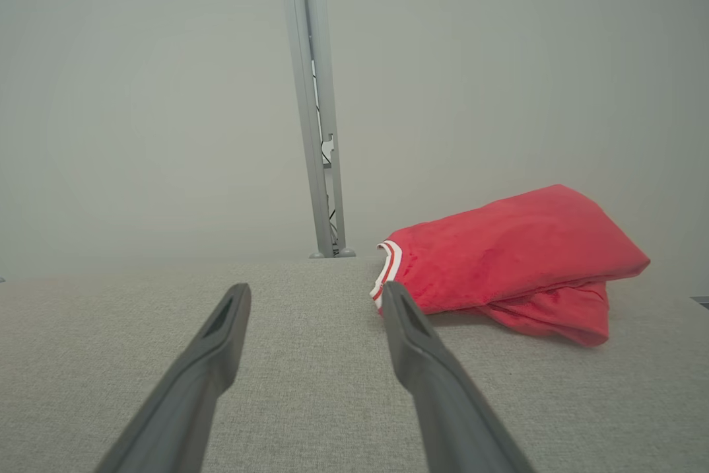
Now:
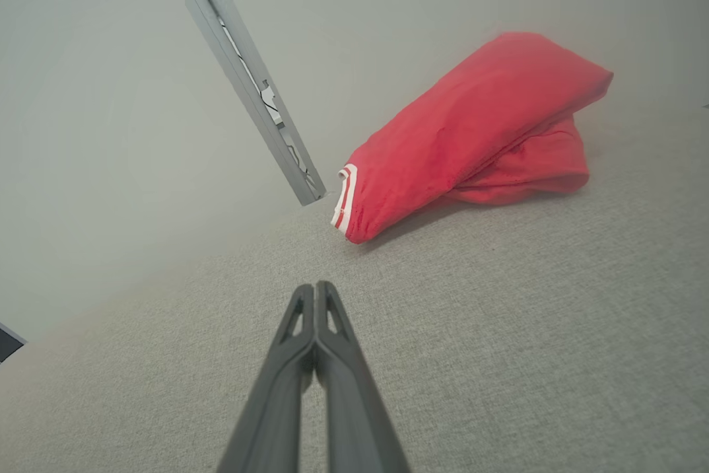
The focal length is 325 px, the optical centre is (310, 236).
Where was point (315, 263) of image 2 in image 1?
[337, 321]
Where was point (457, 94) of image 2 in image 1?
[511, 223]
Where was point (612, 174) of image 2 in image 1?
[626, 343]
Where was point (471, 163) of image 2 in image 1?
[509, 288]
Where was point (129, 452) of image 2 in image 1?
[106, 446]
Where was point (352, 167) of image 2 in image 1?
[396, 247]
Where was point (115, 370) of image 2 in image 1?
[104, 351]
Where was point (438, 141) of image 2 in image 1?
[484, 258]
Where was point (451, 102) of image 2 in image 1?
[504, 228]
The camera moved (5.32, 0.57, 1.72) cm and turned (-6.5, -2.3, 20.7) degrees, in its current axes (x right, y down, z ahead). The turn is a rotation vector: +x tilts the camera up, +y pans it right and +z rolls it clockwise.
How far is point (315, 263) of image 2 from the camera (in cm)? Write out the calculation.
Match in image 1: (337, 321)
Lens distortion: small
With the camera's turn undone = (337, 321) rotated by (6.5, 2.3, -20.7) degrees = (371, 267)
Shift in x = 371 - 315 = 56 px
Pixels from centre = 371 - 310 = 61 px
Depth = (focal length * move right - pixels from centre * move ahead) / shift = (325 * 5.32 - 61 * 1.72) / 56 = (1729 - 104.92) / 56 = 1624.08 / 56 = 29.0 cm
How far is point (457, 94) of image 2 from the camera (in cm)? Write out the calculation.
Match in image 1: (511, 223)
Lens distortion: small
With the camera's turn undone = (511, 223) rotated by (6.5, 2.3, -20.7) degrees = (509, 109)
Shift in x = 509 - 457 = 52 px
Pixels from centre = 509 - 310 = 199 px
Depth = (focal length * move right - pixels from centre * move ahead) / shift = (325 * 5.32 - 199 * 1.72) / 52 = (1729 - 342.28) / 52 = 1386.72 / 52 = 26.7 cm
